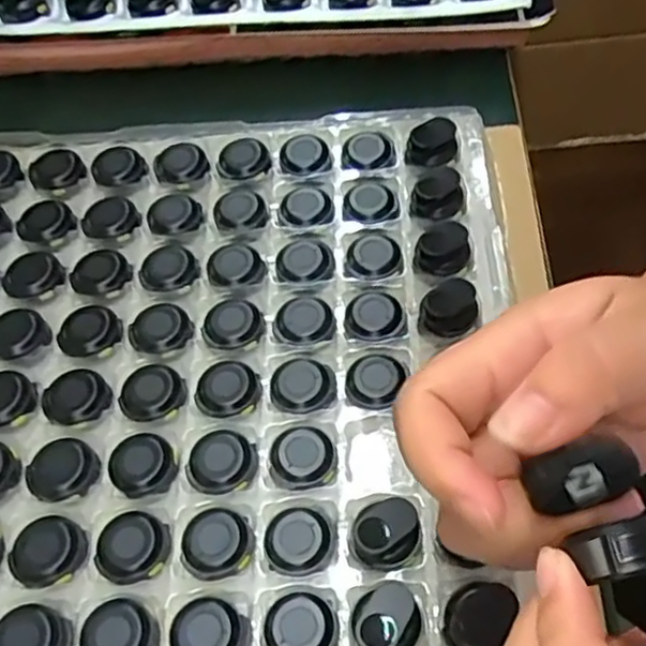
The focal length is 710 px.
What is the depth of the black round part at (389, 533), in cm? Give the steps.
Opposite edges: (384, 498), (384, 569)
Actual size ≈ 3.0 cm
Apparent size = 569 - 498 = 71 px
Depth = focal length · actual size / apparent size = 710 · 3.0 / 71 = 30.0 cm
